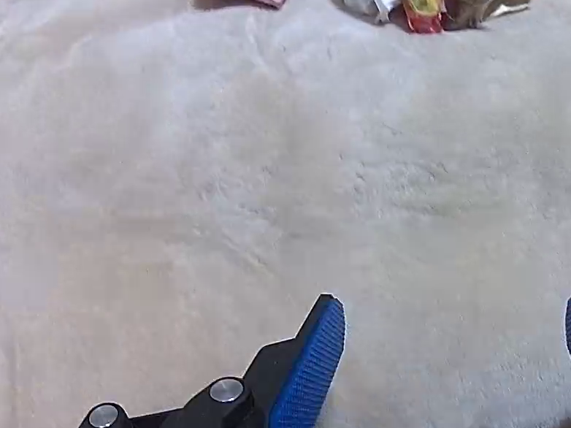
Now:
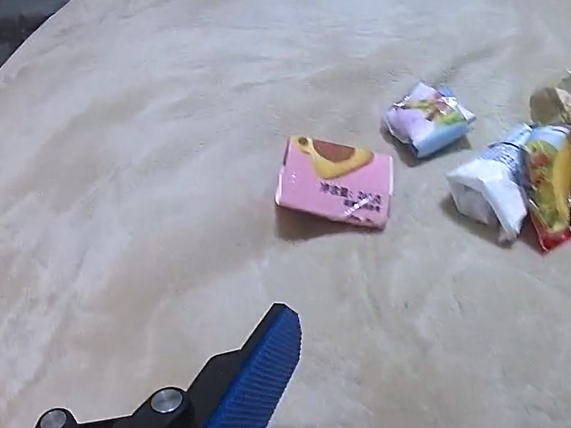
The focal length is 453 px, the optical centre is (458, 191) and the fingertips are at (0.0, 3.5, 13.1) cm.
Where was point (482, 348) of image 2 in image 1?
[343, 81]
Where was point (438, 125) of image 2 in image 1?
out of view
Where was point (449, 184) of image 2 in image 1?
out of view
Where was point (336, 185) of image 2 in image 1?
out of view
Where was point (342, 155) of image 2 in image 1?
out of view
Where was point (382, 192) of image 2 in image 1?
out of view
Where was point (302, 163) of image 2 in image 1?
out of view
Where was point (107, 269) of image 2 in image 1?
[50, 15]
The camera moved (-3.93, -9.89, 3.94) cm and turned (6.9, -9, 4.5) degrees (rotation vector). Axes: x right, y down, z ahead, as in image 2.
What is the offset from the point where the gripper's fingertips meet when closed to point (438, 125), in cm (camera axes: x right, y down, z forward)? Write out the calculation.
In image 1: out of view, so can't triangulate
Depth by eye: about 28.8 cm
Right of the camera = (x - centre x) * depth / focal length = (438 - 458) * 28.8 / 453 = -1.3 cm
Down from the camera = (y - centre y) * depth / focal length = (125 - 191) * 28.8 / 453 = -4.2 cm
From the fingertips = (right, down, depth) - fingertips = (-1.3, -4.2, 28.8) - (0.0, 3.5, 13.1) = (-1.3, -7.7, 15.7) cm
Between the fingers? no
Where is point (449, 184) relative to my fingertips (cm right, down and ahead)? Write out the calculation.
In image 1: out of view, so can't triangulate
Depth by eye: about 25.6 cm
Right of the camera = (x - centre x) * depth / focal length = (449 - 458) * 25.6 / 453 = -0.5 cm
Down from the camera = (y - centre y) * depth / focal length = (184 - 191) * 25.6 / 453 = -0.4 cm
From the fingertips = (right, down, depth) - fingertips = (-0.5, -0.4, 25.6) - (0.0, 3.5, 13.1) = (-0.5, -3.9, 12.5) cm
Between the fingers? no
